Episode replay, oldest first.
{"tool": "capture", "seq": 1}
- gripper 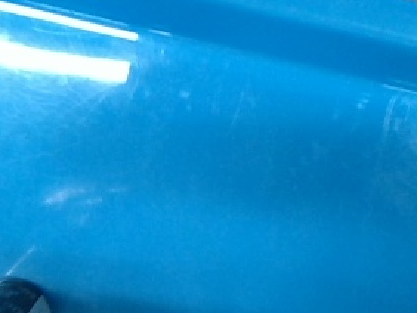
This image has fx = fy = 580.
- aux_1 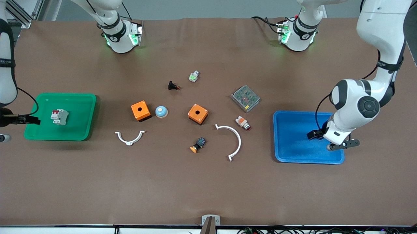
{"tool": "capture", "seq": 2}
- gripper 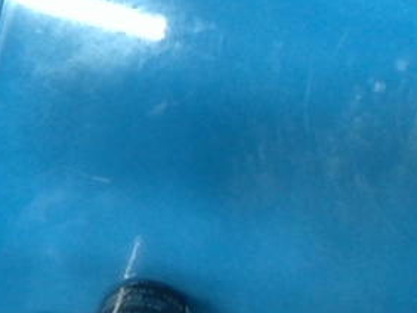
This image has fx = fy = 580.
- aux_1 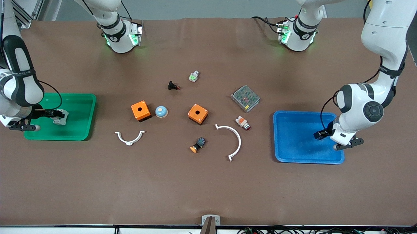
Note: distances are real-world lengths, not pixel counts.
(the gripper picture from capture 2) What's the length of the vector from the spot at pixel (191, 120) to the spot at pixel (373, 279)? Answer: 7.2 centimeters.
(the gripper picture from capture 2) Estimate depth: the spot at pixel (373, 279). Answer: 17.1 centimeters.
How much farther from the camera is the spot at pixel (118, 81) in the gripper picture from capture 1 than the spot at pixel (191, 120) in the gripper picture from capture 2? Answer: 4.4 centimeters.
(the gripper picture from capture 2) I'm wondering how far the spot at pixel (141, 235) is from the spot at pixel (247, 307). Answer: 3.9 centimeters.
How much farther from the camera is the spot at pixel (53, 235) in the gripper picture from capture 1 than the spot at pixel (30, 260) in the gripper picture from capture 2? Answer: 4.4 centimeters.
